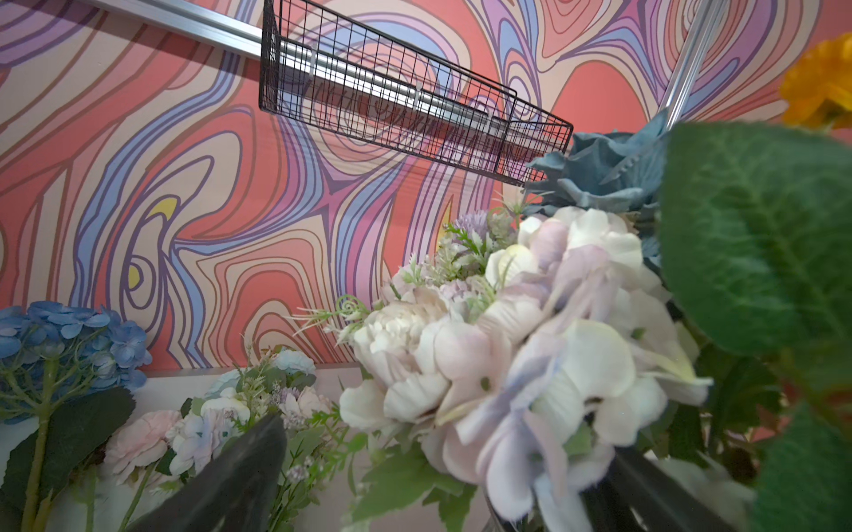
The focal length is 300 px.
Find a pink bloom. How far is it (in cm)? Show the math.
Pixel: (137, 446)
Edge pixels: (132, 423), (157, 460)
Span in the image = √((157 - 132)² + (460 - 423)²) = 45 px
True span ≈ 4.6 cm
Depth = focal length · true span / span in the image = 300 · 4.6 / 45 = 30.7 cm
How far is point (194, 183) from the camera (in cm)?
42.6
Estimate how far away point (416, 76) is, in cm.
49.2
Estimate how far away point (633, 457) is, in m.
0.071
